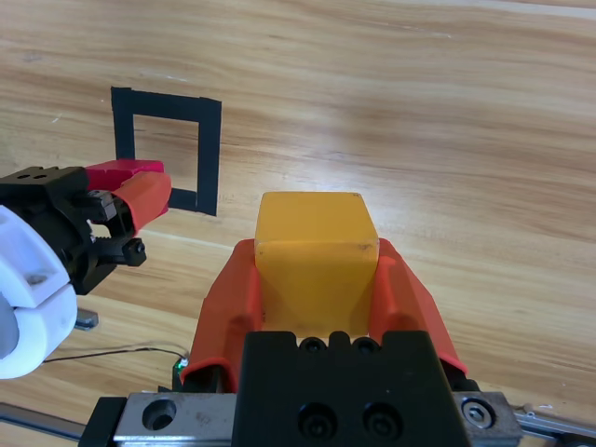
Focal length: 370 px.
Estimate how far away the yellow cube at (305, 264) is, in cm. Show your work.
Physical size ≈ 4.0 cm
Edges: (256, 264), (375, 264)
Size in pixels = 375 − 256 = 119 px
Depth = focal length × physical size / size in pixels = 370 × 4.0 / 119 = 12.4 cm
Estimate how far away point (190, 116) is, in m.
0.31
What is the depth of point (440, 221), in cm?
30.2
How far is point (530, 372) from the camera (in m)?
0.34
